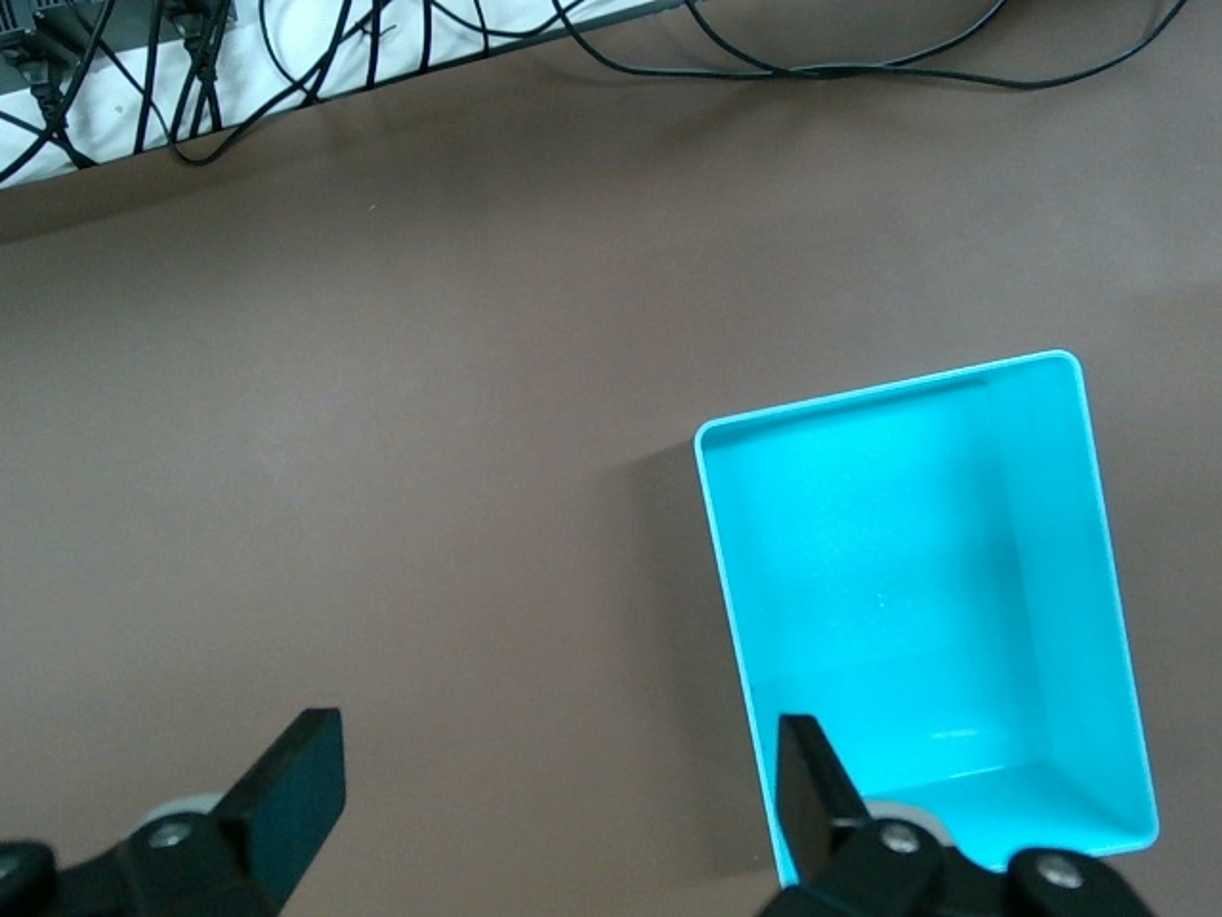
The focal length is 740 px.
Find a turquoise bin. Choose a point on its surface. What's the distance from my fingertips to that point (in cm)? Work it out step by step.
Where the fingertips would meet: at (567, 730), depth ~ 16.4 cm
Turquoise bin: at (913, 549), depth ~ 55.5 cm
Ahead = object depth - fingertip depth = 55.5 - 16.4 = 39.1 cm
Right of the fingertips ~ 23.5 cm
Down from the fingertips ~ 0.6 cm
Distance = sqrt(ahead**2 + right**2 + down**2) = sqrt(39.1**2 + 23.5**2 + 0.6**2) = 45.6 cm
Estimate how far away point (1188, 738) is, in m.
0.55
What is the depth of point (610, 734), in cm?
57.0
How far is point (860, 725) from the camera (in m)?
0.56
